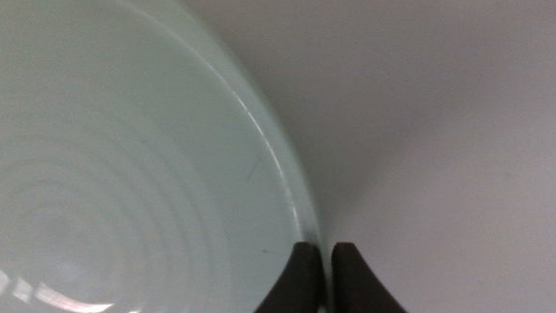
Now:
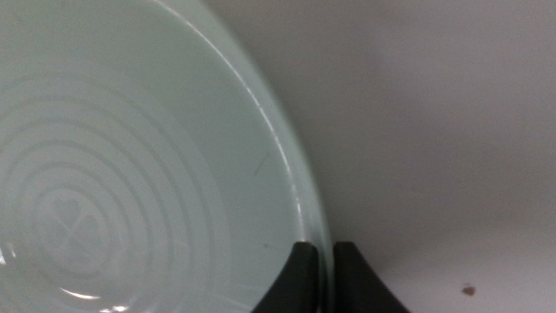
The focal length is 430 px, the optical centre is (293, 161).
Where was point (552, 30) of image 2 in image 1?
out of view
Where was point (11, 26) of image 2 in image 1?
out of view
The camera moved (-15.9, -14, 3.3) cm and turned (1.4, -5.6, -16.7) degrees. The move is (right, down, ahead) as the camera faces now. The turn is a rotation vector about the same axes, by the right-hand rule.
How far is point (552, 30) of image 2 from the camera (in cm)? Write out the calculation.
Same point in image 1: out of view, so can't triangulate
Estimated depth ~ 9.1 cm
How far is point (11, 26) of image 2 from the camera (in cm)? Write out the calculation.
Same point in image 1: out of view, so can't triangulate
Estimated depth ~ 12.5 cm
